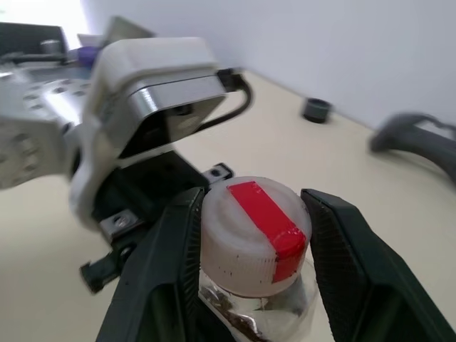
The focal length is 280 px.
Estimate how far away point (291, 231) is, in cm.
8.5
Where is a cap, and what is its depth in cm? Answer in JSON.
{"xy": [257, 228], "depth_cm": 8.6}
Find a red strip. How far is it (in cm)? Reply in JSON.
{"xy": [282, 233], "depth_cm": 8.4}
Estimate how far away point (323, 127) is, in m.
0.586
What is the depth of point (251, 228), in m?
0.086
